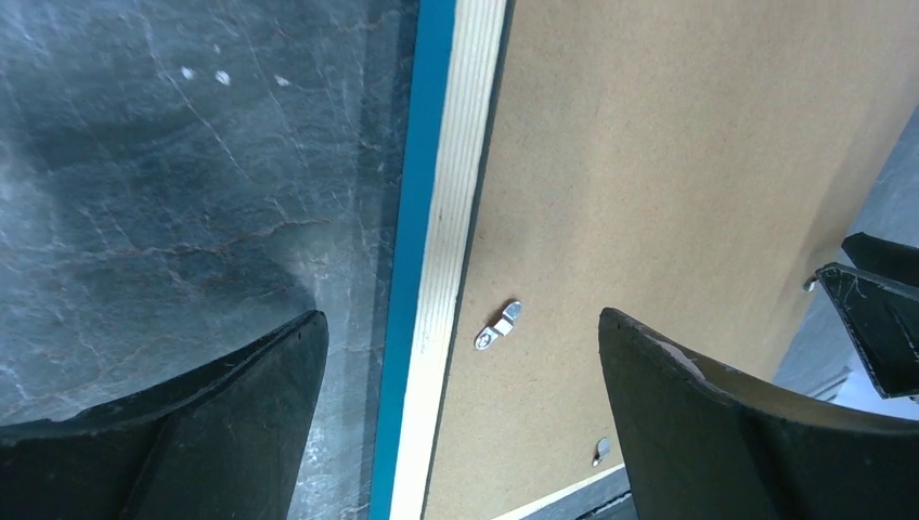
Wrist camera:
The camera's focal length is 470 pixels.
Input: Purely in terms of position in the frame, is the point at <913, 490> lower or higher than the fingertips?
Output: Lower.
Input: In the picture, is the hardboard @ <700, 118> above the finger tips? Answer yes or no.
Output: Yes.
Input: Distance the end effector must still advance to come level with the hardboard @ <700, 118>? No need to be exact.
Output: About 8 cm.
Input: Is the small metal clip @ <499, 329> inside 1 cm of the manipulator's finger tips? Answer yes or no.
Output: No.
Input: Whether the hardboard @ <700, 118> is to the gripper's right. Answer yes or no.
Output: Yes.
